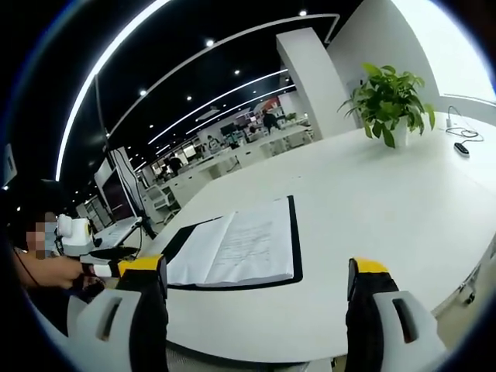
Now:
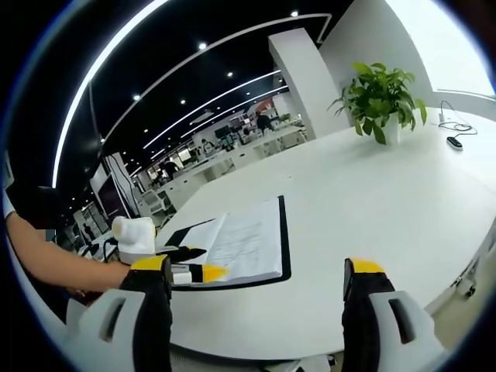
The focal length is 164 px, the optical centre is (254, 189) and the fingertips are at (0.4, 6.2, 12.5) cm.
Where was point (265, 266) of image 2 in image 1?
[276, 267]
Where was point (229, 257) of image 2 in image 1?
[238, 257]
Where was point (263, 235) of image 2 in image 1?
[274, 236]
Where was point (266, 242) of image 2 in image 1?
[277, 242]
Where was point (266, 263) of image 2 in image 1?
[278, 265]
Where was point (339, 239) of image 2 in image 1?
[348, 240]
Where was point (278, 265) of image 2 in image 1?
[290, 266]
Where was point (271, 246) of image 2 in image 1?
[282, 246]
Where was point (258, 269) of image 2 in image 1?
[269, 270]
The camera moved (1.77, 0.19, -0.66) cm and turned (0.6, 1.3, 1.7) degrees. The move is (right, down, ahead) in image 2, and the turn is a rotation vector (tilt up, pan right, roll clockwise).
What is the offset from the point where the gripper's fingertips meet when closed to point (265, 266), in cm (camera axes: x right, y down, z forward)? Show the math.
Match in image 1: (276, 267)
Lens distortion: too large to triangulate
Estimated depth ≈ 26.9 cm
Right of the camera ≈ 1.9 cm
Down from the camera ≈ 13.8 cm
From the fingertips = (right, down, depth) − fingertips = (1.9, 13.8, 26.9) − (0.4, 6.2, 12.5) = (1.5, 7.6, 14.4) cm
Between the fingers? no
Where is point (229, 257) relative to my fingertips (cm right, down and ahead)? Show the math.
Match in image 1: (238, 257)
Lens distortion: small
With the camera's turn undone = (238, 257) rotated by (-0.6, -1.3, -1.7) degrees = (236, 260)
Disparity in x = 236 − 229 = 7 px, too small to triangulate
Estimated depth ≈ 33.7 cm
Right of the camera ≈ -5.7 cm
Down from the camera ≈ 15.1 cm
From the fingertips = (right, down, depth) − fingertips = (-5.7, 15.1, 33.7) − (0.4, 6.2, 12.5) = (-6.1, 8.9, 21.2) cm
Between the fingers? no
